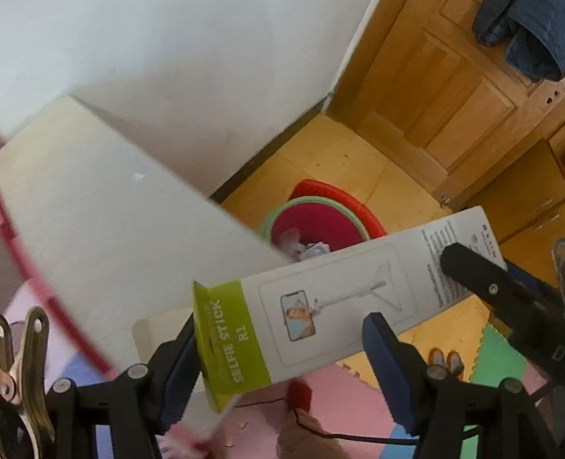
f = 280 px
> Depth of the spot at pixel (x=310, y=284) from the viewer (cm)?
Approximately 12.5 cm.
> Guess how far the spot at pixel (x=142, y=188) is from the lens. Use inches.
Looks like 9.1 in.
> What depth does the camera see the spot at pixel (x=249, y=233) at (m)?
I'd say 0.237 m.
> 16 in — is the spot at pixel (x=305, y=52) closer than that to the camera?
No.
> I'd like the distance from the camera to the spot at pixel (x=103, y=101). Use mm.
About 340 mm from the camera.
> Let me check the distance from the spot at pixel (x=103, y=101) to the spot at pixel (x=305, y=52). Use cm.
Roughly 73.6 cm in a straight line.
